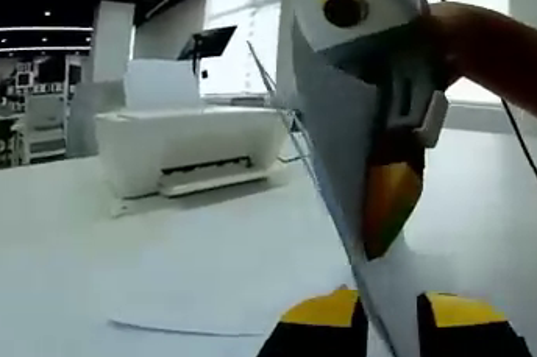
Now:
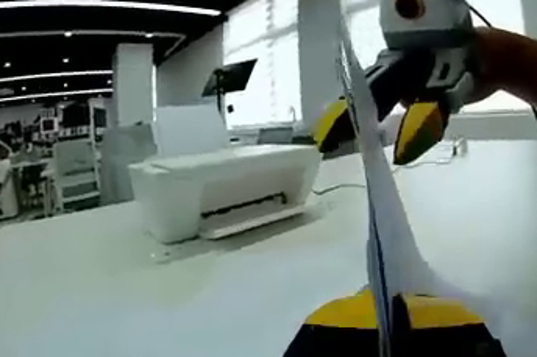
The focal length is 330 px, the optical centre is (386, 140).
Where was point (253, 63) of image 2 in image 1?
[232, 30]
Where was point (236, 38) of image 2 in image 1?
[219, 4]
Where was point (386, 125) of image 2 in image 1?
hidden
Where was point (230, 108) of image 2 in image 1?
[204, 73]
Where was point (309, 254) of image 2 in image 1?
[270, 219]
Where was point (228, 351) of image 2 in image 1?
[174, 312]
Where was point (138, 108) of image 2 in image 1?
[113, 67]
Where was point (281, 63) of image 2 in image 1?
[261, 32]
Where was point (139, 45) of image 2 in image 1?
[121, 4]
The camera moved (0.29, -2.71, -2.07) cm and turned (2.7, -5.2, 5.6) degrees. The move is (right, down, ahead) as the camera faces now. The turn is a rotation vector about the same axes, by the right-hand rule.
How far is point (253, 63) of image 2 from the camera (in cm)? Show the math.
Same point in image 1: (232, 30)
Lens distortion: too large to triangulate
Depth by eye ≈ 278.9 cm
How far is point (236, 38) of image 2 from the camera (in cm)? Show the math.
Same point in image 1: (219, 4)
Lens distortion: too large to triangulate
Depth by eye ≈ 421.2 cm
